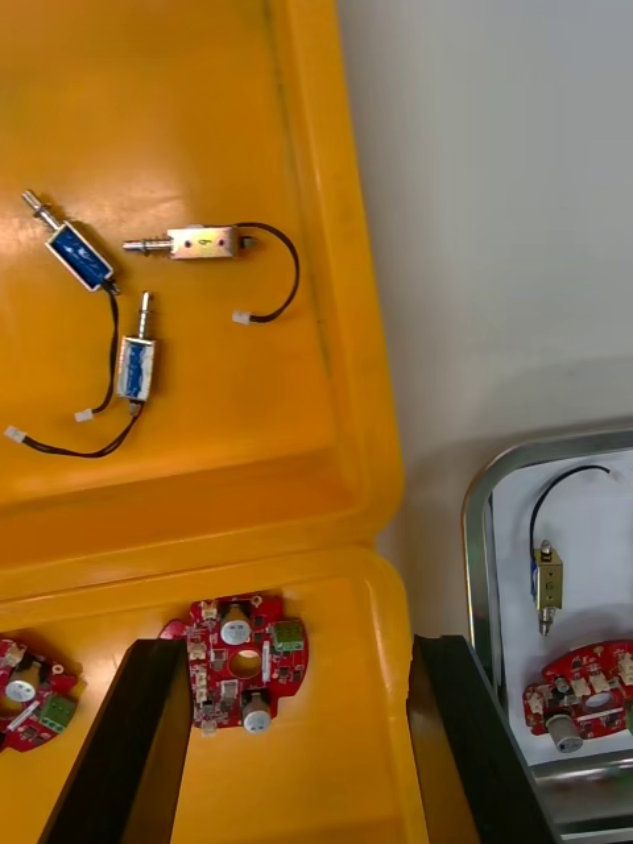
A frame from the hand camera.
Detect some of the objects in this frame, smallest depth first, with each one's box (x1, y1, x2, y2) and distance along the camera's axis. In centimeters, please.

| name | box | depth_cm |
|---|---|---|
| small metal solenoid | [123, 224, 257, 260] | 23.1 |
| yellow plastic tray | [0, 0, 401, 596] | 23.2 |
| small metal solenoid | [22, 190, 119, 293] | 23.5 |
| small metal solenoid | [117, 291, 156, 406] | 24.9 |
| small metal solenoid | [533, 541, 563, 636] | 28.0 |
| red circuit board | [524, 640, 633, 740] | 30.0 |
| red circuit board | [0, 638, 78, 752] | 30.1 |
| red circuit board | [161, 593, 309, 735] | 30.1 |
| silver metal tray | [463, 427, 633, 844] | 31.8 |
| yellow plastic tray | [0, 549, 427, 844] | 32.9 |

